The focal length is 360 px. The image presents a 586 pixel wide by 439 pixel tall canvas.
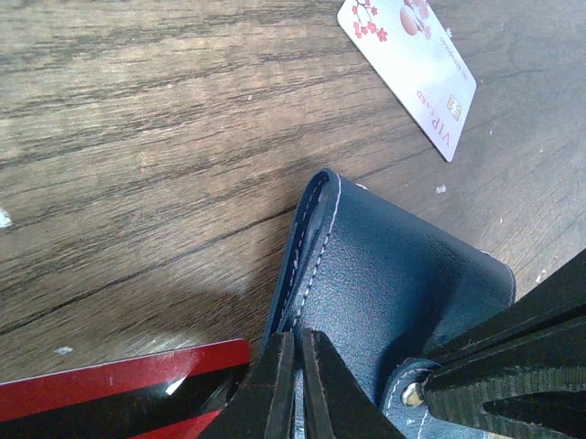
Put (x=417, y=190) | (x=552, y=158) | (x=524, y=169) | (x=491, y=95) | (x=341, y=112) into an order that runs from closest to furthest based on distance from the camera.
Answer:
1. (x=341, y=112)
2. (x=417, y=190)
3. (x=491, y=95)
4. (x=524, y=169)
5. (x=552, y=158)

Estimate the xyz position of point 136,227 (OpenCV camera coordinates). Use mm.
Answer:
(-39, 1, 87)

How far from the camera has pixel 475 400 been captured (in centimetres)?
10.0

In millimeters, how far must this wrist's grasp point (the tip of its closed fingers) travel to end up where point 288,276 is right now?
22

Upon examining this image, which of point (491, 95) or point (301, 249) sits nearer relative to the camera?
point (301, 249)

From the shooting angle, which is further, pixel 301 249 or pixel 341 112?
pixel 341 112

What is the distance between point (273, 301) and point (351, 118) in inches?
2.82

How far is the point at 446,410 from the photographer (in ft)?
0.349

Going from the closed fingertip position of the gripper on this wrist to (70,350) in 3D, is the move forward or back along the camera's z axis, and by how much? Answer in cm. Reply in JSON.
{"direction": "back", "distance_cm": 1.8}

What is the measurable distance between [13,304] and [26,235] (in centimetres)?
1.4

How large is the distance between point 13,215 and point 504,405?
134mm

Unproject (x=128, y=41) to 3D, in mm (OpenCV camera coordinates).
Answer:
(-41, -44, 87)

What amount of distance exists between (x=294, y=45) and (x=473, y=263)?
0.325 ft

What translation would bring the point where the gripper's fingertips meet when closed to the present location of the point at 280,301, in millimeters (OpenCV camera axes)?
(-5, -12, 9)

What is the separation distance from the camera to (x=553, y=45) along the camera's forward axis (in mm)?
258

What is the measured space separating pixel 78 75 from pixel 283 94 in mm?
57

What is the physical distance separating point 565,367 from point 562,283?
2.5 centimetres

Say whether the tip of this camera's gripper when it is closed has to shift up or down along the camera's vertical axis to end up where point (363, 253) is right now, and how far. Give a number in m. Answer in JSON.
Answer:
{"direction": "up", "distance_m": 0.025}

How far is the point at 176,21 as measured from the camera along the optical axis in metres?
0.094

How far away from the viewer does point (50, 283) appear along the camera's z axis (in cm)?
7.6

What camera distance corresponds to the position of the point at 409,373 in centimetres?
10.8

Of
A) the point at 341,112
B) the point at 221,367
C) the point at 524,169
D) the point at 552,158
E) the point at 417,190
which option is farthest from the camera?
the point at 552,158

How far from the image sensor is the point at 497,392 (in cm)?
9.5

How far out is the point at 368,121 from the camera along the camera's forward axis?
0.450 ft

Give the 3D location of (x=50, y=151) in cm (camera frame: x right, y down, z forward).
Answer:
(-5.3, -1.5, 7.6)

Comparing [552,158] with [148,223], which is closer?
[148,223]

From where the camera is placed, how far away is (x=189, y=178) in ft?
0.311
